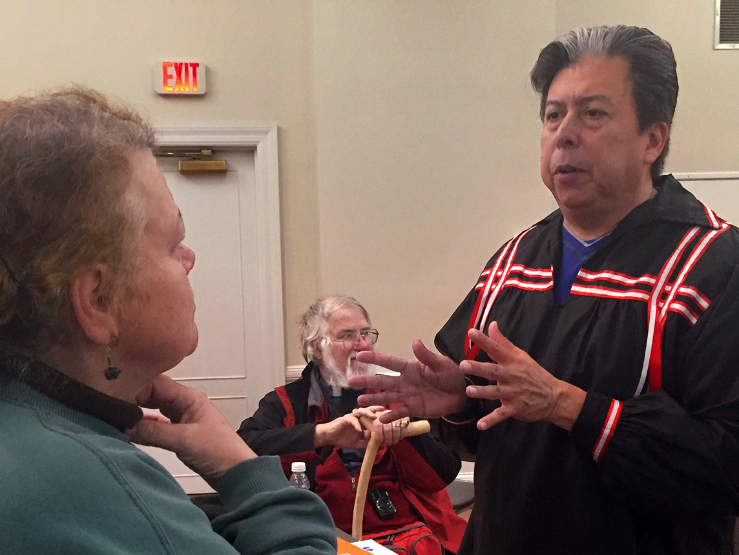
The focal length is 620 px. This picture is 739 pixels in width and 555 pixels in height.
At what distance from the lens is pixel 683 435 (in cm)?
102

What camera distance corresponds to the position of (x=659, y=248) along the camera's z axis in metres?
1.16

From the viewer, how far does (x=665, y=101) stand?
1.23 m

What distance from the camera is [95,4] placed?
3672mm

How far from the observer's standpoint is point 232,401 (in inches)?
158

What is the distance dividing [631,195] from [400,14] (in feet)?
9.10

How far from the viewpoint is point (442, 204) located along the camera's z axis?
12.3 feet

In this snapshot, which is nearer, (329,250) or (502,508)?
(502,508)

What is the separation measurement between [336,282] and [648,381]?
2.75 m

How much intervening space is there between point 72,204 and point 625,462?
0.93 metres

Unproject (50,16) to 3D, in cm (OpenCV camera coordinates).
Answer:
(-190, -156, 364)

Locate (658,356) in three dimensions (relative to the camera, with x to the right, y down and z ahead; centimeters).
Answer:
(50, 14, 109)

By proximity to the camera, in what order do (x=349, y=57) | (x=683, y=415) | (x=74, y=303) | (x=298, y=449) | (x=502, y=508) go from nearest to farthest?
1. (x=74, y=303)
2. (x=683, y=415)
3. (x=502, y=508)
4. (x=298, y=449)
5. (x=349, y=57)

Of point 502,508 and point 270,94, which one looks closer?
point 502,508

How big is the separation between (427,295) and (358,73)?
4.54 feet

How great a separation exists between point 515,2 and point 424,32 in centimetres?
56

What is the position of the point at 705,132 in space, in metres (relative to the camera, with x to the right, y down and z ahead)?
(2.04, -0.88, 3.84)

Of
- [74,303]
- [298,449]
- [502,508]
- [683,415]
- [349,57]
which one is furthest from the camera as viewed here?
[349,57]

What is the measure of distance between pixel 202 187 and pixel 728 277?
3.40m

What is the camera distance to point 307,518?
29.1 inches

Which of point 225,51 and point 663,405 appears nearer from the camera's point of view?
point 663,405

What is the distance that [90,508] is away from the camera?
1.81 ft

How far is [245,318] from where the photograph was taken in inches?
158
